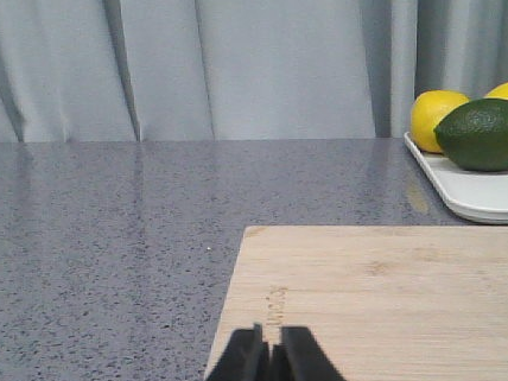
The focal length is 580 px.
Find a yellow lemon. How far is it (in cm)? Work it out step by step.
Position in the image: (431, 105)
Endpoints: (418, 146), (447, 90)
Size in pixels = √((447 − 418)² + (146 − 90)²) = 63 px
Actual size ≈ 6.2 cm
Depth = focal length × actual size ÷ size in pixels = 580 × 6.2 ÷ 63 = 57.1 cm
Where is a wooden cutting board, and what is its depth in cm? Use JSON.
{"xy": [495, 342], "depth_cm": 25.4}
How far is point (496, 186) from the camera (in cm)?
49.4
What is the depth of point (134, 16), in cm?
62.7
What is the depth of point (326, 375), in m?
0.10
